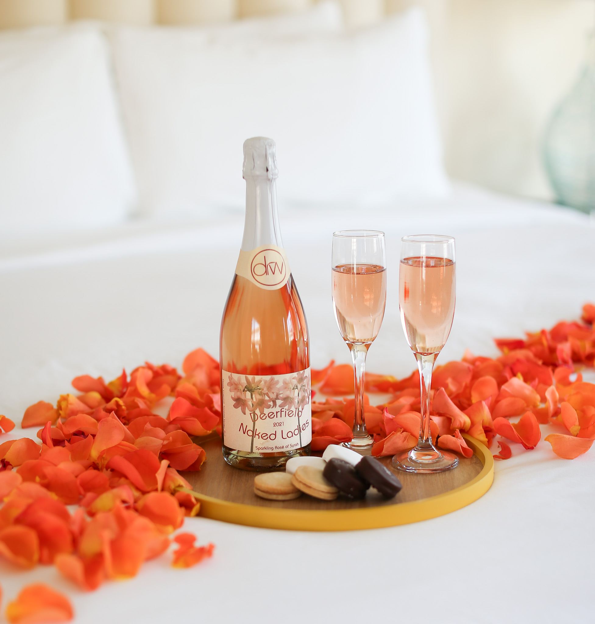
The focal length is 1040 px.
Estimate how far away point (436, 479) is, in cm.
94.7
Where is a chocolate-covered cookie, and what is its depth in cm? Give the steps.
Location: (378, 476)
Edge pixels: (360, 461), (398, 493)
Size in the image = √((398 − 360)² + (493 − 461)²) = 50 px
Real size ≈ 4.2 cm
Depth = focal length × real size / size in the image = 1040 × 4.2 / 50 = 87.4 cm
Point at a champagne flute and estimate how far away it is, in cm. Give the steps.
Location: (426, 331)
Edge pixels: (424, 471), (428, 235)
Size in the image = √((428 − 424)² + (471 − 235)²) = 236 px
Real size ≈ 21.9 cm
Depth = focal length × real size / size in the image = 1040 × 21.9 / 236 = 96.5 cm
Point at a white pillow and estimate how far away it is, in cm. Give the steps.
Location: (289, 103)
Edge pixels: (125, 113), (434, 116)
Size in the image = √((434 − 125)² + (116 − 113)²) = 309 px
Real size ≈ 67.6 cm
Depth = focal length × real size / size in the image = 1040 × 67.6 / 309 = 227.5 cm
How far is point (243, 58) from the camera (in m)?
2.261
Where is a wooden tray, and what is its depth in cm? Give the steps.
Location: (338, 513)
Edge pixels: (201, 500), (487, 488)
Size in the image = √((487 − 201)² + (500 − 488)²) = 286 px
Real size ≈ 24.9 cm
Depth = focal length × real size / size in the image = 1040 × 24.9 / 286 = 90.5 cm
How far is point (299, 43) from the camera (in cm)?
232.4
